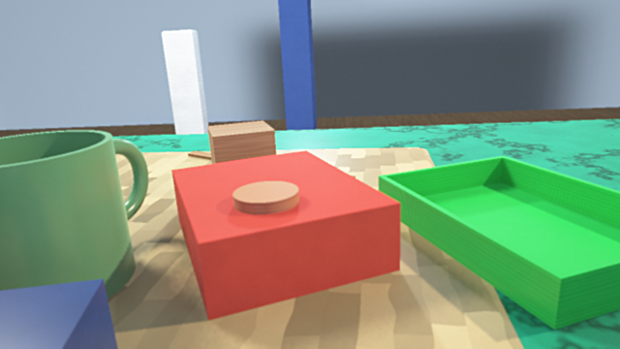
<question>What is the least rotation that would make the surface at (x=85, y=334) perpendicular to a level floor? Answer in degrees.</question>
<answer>0</answer>
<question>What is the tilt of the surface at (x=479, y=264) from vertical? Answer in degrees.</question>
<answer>0</answer>
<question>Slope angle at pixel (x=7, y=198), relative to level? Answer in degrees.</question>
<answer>90</answer>
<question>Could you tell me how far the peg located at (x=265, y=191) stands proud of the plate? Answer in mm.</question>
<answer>6</answer>
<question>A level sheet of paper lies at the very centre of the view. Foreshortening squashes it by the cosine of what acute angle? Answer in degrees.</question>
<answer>73</answer>
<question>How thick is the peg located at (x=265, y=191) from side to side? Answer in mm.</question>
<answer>34</answer>
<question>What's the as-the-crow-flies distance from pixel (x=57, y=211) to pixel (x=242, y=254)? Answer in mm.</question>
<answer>84</answer>
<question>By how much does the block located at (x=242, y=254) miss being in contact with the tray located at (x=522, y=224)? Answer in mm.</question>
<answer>33</answer>
